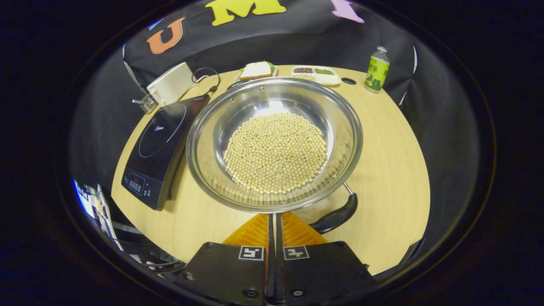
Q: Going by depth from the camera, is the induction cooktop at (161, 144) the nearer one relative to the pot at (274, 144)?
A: No
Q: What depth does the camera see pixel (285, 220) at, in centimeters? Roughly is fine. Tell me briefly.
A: The depth of pixel (285, 220) is 12 centimeters.
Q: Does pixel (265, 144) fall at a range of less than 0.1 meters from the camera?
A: No
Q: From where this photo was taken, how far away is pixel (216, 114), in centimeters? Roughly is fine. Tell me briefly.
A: The range from the camera to pixel (216, 114) is 22 centimeters.
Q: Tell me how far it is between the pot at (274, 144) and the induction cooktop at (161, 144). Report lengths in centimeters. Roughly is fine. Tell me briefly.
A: The distance from the pot at (274, 144) to the induction cooktop at (161, 144) is 28 centimeters.
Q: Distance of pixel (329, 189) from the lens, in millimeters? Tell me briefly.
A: The distance between the lens and pixel (329, 189) is 124 millimeters.
